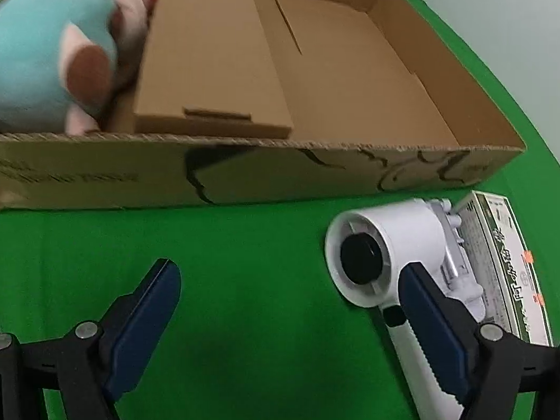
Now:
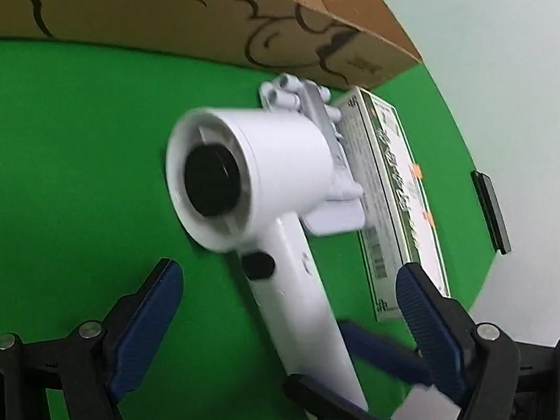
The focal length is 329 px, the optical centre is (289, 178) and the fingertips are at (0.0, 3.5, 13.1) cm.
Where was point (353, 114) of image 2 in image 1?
[471, 217]
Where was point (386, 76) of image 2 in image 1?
[498, 166]
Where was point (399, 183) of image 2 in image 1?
[513, 277]
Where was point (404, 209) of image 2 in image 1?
[517, 299]
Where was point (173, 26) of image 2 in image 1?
[318, 185]
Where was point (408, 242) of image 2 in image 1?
[520, 327]
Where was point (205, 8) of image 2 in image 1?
[344, 170]
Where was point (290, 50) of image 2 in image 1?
[414, 176]
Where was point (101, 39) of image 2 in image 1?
[257, 200]
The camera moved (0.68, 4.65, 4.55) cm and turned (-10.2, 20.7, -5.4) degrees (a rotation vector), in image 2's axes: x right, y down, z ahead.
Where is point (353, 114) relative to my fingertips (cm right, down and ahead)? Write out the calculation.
Same point in image 1: (471, 217)
Lens distortion: too large to triangulate
Depth by eye ≈ 25.8 cm
Right of the camera ≈ 5.1 cm
Down from the camera ≈ -5.2 cm
Offset = (right, down, depth) − fingertips = (5.1, -5.2, 25.8) − (0.0, 3.5, 13.1) = (5.1, -8.7, 12.7) cm
Would the fingertips close on that exact spot? no
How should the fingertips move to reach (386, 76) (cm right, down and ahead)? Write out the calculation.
Same point in image 1: (498, 166)
Lens distortion: too large to triangulate
Depth by eye ≈ 29.4 cm
Right of the camera ≈ 9.2 cm
Down from the camera ≈ -9.8 cm
Offset = (right, down, depth) − fingertips = (9.2, -9.8, 29.4) − (0.0, 3.5, 13.1) = (9.2, -13.3, 16.3) cm
Would the fingertips close on that exact spot? no
